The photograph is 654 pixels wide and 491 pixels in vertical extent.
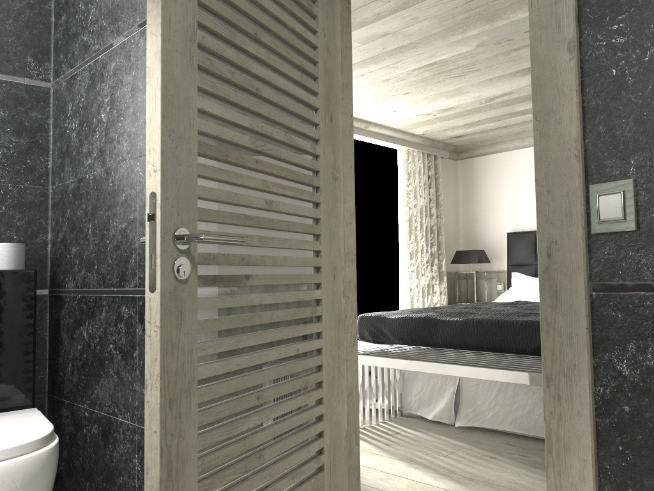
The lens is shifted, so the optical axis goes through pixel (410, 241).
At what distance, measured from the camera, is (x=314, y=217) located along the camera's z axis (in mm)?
2258

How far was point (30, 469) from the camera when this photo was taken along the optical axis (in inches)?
79.5

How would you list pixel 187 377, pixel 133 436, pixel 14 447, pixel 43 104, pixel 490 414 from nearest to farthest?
1. pixel 187 377
2. pixel 14 447
3. pixel 133 436
4. pixel 43 104
5. pixel 490 414

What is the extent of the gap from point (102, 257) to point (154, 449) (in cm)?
140

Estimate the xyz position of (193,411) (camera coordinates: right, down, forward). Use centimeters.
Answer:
(-61, 48, 157)

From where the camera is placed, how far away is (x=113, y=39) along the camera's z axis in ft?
8.34

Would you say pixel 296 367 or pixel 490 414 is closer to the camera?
pixel 296 367

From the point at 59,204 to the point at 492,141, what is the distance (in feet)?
17.1

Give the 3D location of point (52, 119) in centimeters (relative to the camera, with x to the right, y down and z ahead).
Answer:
(-194, -66, 303)

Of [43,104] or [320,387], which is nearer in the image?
[320,387]

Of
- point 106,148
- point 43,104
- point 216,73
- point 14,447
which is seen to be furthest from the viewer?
point 43,104

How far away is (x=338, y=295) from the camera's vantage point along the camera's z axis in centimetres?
241

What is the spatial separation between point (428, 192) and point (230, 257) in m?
5.41

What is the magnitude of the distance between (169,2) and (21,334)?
200 cm

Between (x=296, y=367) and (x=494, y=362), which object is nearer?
(x=296, y=367)

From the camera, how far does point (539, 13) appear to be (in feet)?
5.26

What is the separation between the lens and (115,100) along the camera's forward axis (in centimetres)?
250

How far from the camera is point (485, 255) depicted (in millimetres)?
7134

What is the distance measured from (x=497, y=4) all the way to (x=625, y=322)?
2698 millimetres

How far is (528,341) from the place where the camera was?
378cm

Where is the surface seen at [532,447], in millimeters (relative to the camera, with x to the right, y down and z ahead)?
(773, 1310, 3553)

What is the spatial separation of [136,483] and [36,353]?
116cm

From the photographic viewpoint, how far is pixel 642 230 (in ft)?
4.50
